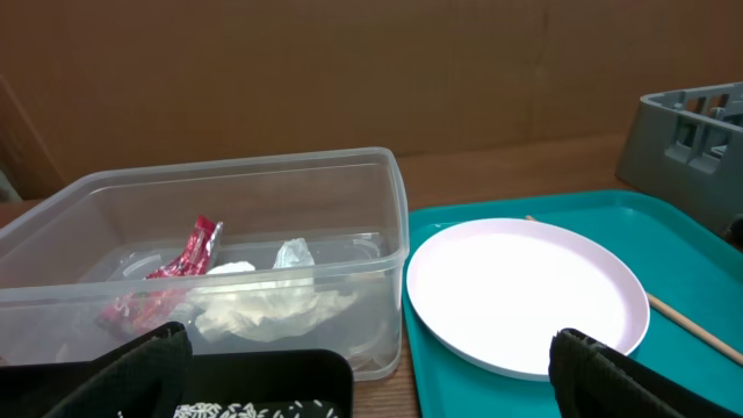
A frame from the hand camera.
**Question:** Along the tool's pointing axis, how far past the tip is the white plate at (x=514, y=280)?
**Answer:** 20.8 cm.

**Question:** Along the tool's pointing axis, how far past the tip is the red wrapper?
**Answer:** 11.3 cm.

**Question:** Along the tool's pointing axis, how far past the tip is the teal tray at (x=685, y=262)?
**Answer:** 22.1 cm.

